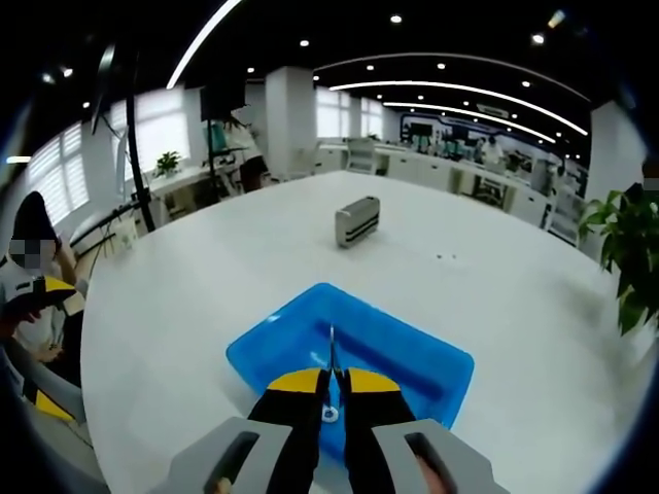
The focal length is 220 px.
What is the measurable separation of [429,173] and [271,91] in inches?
131.48

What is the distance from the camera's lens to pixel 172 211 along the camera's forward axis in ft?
8.61

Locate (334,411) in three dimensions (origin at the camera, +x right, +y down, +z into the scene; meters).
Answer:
(0.002, 0.124, 0.154)

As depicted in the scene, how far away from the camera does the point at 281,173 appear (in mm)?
3957

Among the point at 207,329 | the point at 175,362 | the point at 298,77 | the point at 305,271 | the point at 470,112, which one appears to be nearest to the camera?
the point at 175,362

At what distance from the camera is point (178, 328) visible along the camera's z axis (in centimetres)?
22.1

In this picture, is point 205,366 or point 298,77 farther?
point 298,77

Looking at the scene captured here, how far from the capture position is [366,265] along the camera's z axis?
343mm

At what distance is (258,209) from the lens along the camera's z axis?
56.9 cm

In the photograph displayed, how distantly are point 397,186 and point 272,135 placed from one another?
3.88 meters

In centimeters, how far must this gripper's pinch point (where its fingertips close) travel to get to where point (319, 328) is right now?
10.5

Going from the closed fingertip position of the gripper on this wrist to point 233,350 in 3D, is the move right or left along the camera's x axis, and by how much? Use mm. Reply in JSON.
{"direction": "left", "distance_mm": 82}

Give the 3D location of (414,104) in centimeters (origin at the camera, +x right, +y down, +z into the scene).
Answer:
(226.7, -438.0, 450.8)

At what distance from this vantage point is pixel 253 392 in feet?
0.55

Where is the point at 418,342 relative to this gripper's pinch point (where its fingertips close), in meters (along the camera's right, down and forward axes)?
(0.069, 0.005, 0.040)

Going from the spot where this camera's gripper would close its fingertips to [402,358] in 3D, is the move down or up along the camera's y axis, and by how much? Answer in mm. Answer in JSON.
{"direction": "down", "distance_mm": 27}

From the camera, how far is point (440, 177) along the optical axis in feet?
6.93

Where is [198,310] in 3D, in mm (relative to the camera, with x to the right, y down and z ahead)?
(-182, 64, 252)

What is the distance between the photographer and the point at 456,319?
0.783 feet

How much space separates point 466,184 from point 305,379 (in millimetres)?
4653

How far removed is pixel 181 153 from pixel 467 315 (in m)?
4.67

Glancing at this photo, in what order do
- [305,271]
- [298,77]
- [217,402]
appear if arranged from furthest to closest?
[298,77] > [305,271] > [217,402]

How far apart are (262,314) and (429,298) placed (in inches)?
8.67

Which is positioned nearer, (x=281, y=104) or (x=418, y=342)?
(x=418, y=342)

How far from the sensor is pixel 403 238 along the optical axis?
0.42 meters

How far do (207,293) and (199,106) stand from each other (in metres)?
4.68

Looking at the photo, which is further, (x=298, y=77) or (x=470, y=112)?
(x=470, y=112)
